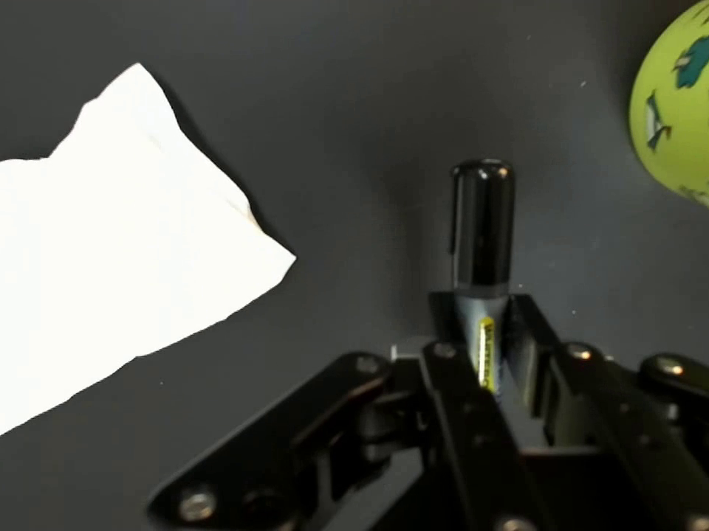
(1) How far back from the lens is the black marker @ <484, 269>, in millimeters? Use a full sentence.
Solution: From the viewpoint of this photo, the black marker @ <484, 269> is 159 millimeters away.
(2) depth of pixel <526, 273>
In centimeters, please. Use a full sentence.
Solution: In this image, the depth of pixel <526, 273> is roughly 25.0 centimeters.
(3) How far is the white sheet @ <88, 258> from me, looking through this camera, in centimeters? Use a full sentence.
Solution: Looking through the camera, the white sheet @ <88, 258> is about 25.9 centimeters away.
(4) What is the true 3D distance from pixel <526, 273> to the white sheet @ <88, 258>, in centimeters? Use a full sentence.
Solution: Going straight from pixel <526, 273> to the white sheet @ <88, 258> covers 20.3 centimeters.
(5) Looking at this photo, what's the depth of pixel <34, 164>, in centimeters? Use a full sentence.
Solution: From the viewpoint of this photo, pixel <34, 164> is 24.3 centimeters away.
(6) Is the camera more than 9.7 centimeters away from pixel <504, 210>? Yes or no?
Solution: yes
